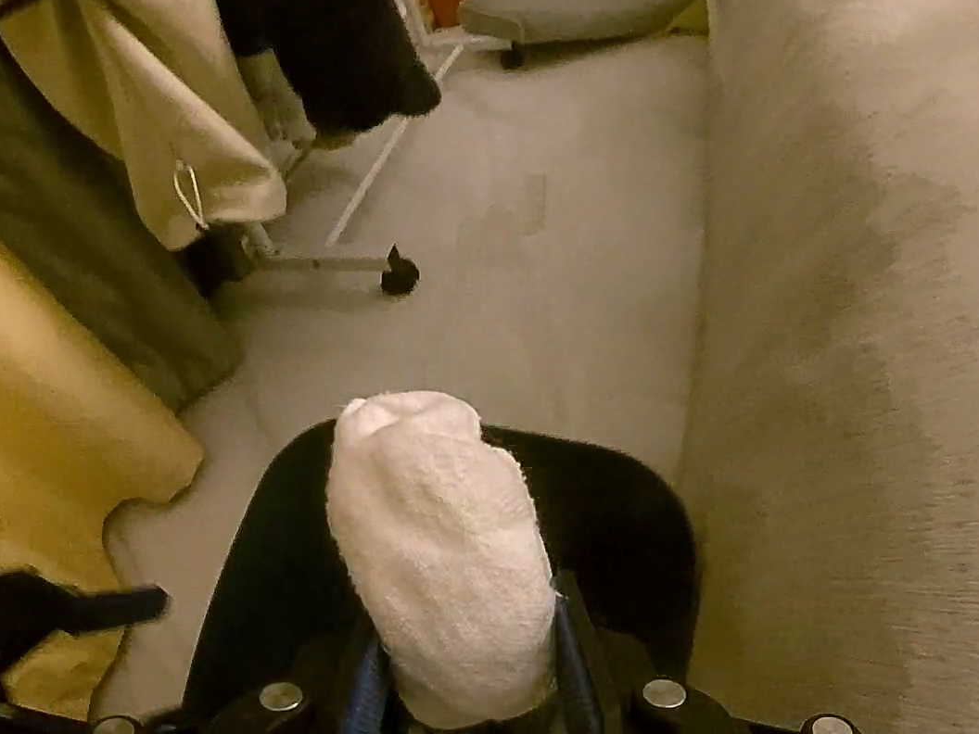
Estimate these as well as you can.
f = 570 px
2 in: is the white cloth wad near <439, 556> wider than that?
Answer: No.
From where this photo was taken, how far away is the bed cover near <936, 277>? Round it.
Answer: ~4 in.
Is it the cream garment near <176, 74> or the white cloth wad near <439, 556> that's closer to the camera?
Answer: The white cloth wad.
